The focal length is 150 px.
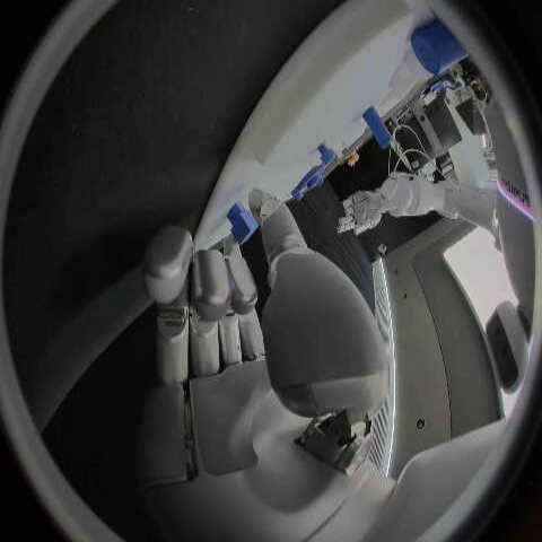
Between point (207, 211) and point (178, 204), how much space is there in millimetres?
27

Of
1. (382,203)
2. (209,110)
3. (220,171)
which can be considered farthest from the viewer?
(382,203)

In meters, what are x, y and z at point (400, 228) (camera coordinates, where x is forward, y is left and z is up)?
(2.266, -2.635, 0.672)

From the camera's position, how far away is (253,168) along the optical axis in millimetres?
100

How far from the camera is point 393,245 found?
2.511m

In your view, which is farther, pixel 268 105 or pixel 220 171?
pixel 220 171

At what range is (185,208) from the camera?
90 millimetres

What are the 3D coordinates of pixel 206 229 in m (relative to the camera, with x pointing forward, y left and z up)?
(0.126, 0.053, 0.029)

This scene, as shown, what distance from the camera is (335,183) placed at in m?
2.571

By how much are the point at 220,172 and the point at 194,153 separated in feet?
0.100

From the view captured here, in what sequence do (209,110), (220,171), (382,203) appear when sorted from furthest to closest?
(382,203)
(220,171)
(209,110)

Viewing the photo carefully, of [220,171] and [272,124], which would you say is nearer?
[272,124]

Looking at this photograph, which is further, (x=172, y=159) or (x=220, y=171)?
(x=220, y=171)

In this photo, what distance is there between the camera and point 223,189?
0.093 meters

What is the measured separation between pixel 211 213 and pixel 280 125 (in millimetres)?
72

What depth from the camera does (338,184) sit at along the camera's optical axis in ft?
8.417

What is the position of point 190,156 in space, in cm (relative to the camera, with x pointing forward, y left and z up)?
(6.0, 3.7, 4.4)

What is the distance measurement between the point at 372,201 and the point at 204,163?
0.466m

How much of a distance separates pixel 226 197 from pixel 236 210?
21 millimetres

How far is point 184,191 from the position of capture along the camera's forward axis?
7.7cm

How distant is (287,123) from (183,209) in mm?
75

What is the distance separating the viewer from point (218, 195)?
3.80 inches

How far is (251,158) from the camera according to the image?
0.087 m
